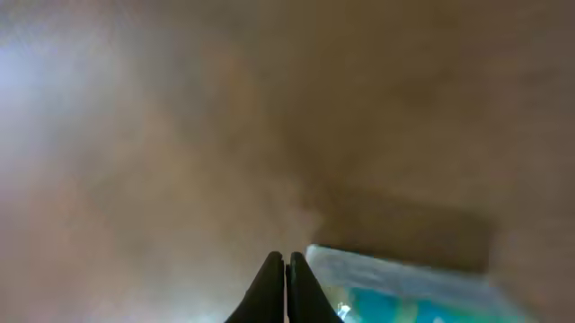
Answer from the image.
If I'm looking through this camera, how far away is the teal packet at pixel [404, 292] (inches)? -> 4.5in
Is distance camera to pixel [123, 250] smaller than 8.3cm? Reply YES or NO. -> NO
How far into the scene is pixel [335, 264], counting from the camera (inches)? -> 4.5in
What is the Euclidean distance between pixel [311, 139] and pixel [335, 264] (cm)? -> 5.0cm
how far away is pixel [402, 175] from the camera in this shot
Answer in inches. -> 4.4in
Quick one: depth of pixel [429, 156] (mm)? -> 110mm
